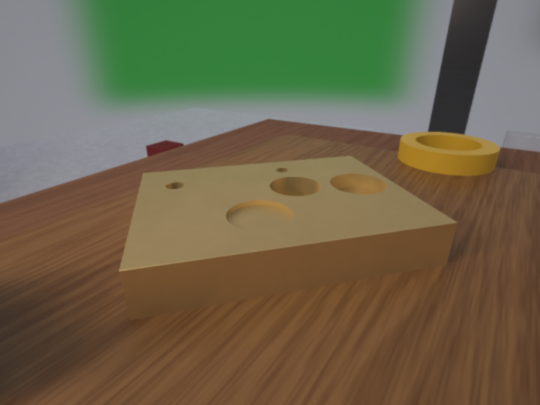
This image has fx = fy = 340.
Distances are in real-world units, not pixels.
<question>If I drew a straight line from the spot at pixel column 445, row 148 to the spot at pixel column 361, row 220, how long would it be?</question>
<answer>31.6cm</answer>
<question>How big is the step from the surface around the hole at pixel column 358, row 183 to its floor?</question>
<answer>1.3cm</answer>
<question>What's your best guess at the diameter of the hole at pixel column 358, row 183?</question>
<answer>4.5cm</answer>
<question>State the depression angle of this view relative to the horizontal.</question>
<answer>25 deg</answer>
